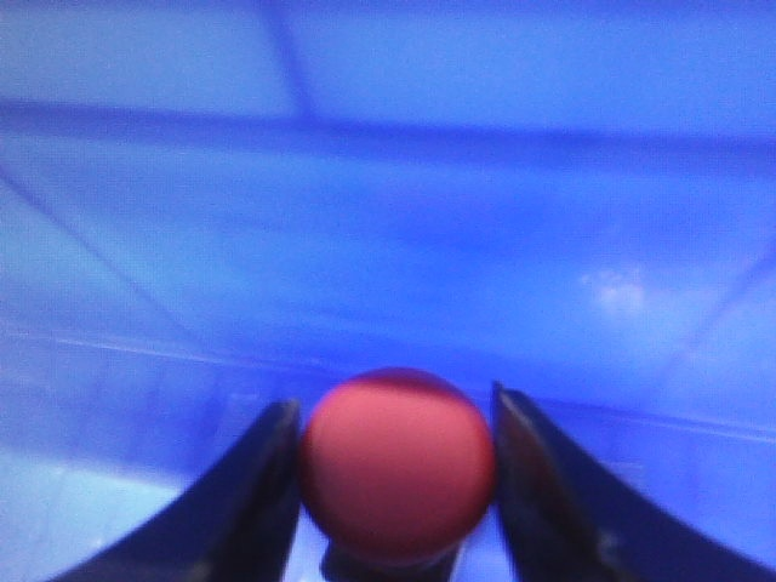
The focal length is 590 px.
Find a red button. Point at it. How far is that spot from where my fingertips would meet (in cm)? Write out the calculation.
Where the fingertips would meet: pixel (396, 440), depth ≈ 11.7 cm
Red button: pixel (397, 461), depth ≈ 10.5 cm
Ahead = object depth - fingertip depth = 10.5 - 11.7 = -1.2 cm
Right of the fingertips ≈ 0.0 cm
Down from the fingertips ≈ 0.1 cm
Distance = √(ahead² + right² + down²) = √((-1.2)² + 0.0² + 0.1²) = 1.2 cm
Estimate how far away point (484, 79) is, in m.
0.06
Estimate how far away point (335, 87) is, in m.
0.07
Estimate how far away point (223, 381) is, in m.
0.19
